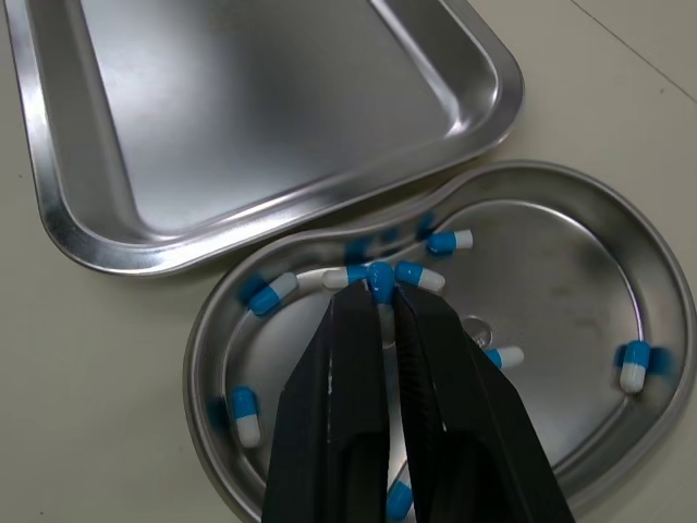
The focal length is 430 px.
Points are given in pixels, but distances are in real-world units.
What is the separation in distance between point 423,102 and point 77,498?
0.717 ft

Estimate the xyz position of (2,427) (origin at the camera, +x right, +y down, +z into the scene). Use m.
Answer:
(-0.126, 0.060, 0.153)

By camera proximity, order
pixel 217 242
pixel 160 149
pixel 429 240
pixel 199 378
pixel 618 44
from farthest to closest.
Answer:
pixel 618 44 → pixel 160 149 → pixel 429 240 → pixel 217 242 → pixel 199 378

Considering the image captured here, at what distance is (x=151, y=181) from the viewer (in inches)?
7.68

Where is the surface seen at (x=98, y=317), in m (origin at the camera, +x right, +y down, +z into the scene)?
(-0.101, 0.022, 0.169)

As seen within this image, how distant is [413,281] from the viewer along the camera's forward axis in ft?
0.553

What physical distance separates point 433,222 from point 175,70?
16.1cm

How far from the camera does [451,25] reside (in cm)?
21.2

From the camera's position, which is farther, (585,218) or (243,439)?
(585,218)

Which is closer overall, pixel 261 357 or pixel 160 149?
pixel 261 357

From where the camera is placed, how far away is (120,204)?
7.32 inches

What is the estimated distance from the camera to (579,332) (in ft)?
0.540

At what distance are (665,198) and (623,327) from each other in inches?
2.92

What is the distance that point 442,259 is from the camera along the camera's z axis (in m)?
0.177

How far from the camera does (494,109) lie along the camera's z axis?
184 mm

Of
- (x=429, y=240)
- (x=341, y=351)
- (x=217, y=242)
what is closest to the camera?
(x=341, y=351)

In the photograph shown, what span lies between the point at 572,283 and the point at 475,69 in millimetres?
112

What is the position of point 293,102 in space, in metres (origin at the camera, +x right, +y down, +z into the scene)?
(-0.029, -0.081, 0.215)

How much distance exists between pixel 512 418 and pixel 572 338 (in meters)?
0.119

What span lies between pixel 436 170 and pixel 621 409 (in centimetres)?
11.2

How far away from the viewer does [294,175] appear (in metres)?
0.196

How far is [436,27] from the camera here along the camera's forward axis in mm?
220

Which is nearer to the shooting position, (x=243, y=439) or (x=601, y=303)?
(x=243, y=439)
